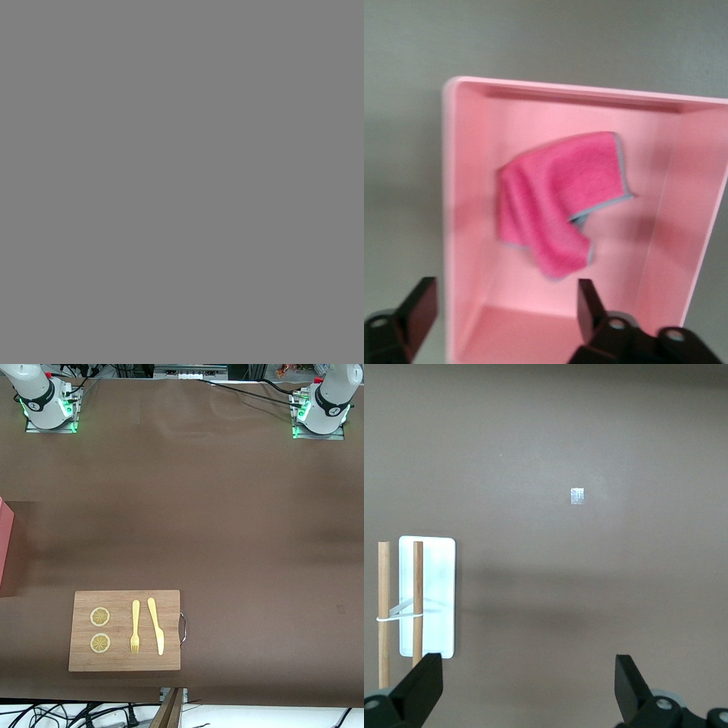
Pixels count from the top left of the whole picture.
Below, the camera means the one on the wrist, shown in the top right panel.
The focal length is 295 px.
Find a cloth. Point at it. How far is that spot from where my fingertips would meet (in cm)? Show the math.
Where the fingertips would meet: at (509, 290), depth ≈ 16.4 cm
Cloth: at (561, 208), depth ≈ 34.3 cm
Ahead = object depth - fingertip depth = 34.3 - 16.4 = 17.9 cm
Right of the fingertips ≈ 4.9 cm
Down from the fingertips ≈ -3.0 cm
Straight-line distance = sqrt(ahead^2 + right^2 + down^2) = sqrt(17.9^2 + 4.9^2 + (-3.0)^2) = 18.8 cm
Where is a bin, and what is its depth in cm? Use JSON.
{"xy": [463, 228], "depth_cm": 31.9}
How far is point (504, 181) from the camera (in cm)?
35.7
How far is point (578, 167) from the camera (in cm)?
34.0
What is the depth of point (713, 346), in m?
0.41
